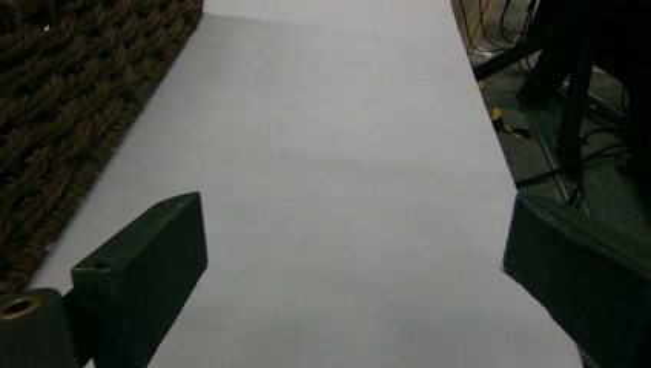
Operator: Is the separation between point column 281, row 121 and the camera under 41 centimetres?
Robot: yes
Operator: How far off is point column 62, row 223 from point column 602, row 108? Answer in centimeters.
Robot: 152.5
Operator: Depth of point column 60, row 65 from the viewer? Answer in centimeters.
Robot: 14.3
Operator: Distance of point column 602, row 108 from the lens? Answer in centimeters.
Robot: 116.8
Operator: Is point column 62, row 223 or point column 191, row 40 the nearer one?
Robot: point column 62, row 223
